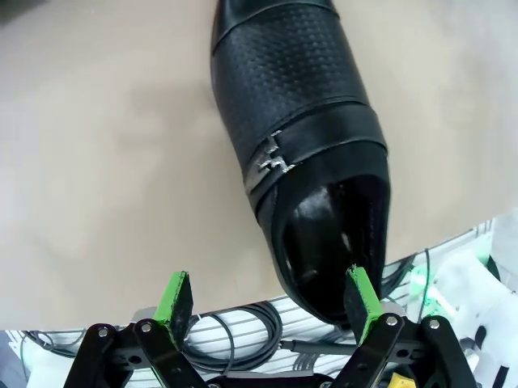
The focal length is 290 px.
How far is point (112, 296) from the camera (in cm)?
24.1
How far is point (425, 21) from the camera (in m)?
0.204
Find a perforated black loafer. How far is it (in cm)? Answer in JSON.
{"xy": [299, 122], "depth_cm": 14.3}
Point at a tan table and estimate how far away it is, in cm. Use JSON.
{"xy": [96, 162], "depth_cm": 20.3}
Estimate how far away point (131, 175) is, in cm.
21.1
